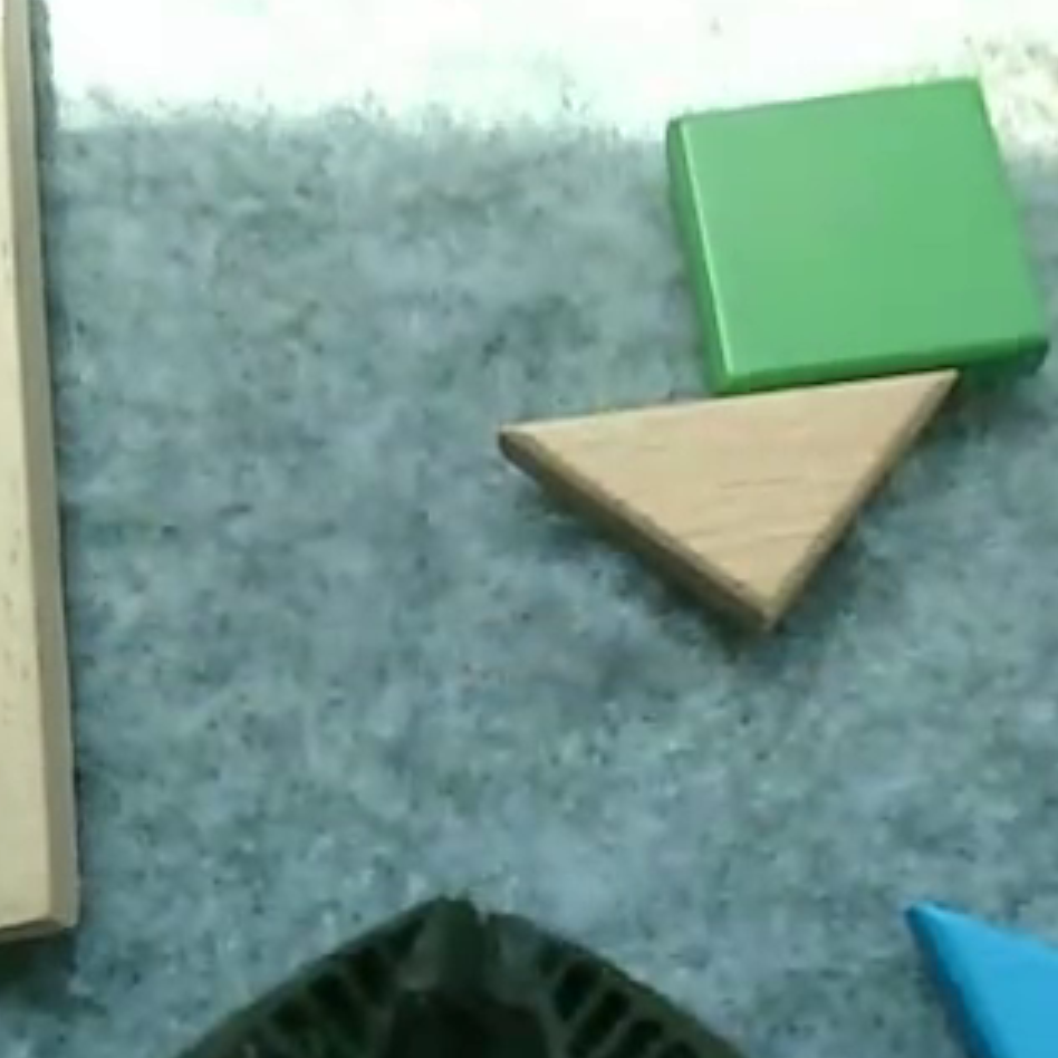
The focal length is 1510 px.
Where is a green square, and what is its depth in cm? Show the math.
Position in the image: (852, 222)
Edge pixels: (688, 264), (1020, 220)
Size in the image = sqrt((1020 - 688)**2 + (264 - 220)**2) = 335 px
True size ~ 3.6 cm
Depth = focal length * true size / size in the image = 1510 * 3.6 / 335 = 16.2 cm
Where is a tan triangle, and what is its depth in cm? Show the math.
Position in the image: (741, 490)
Edge pixels: (725, 400), (754, 625)
Size in the image = sqrt((754 - 725)**2 + (625 - 400)**2) = 227 px
True size ~ 2.4 cm
Depth = focal length * true size / size in the image = 1510 * 2.4 / 227 = 16.0 cm
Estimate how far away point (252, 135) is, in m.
0.180
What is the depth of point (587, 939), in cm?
15.1
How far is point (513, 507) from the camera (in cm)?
16.4
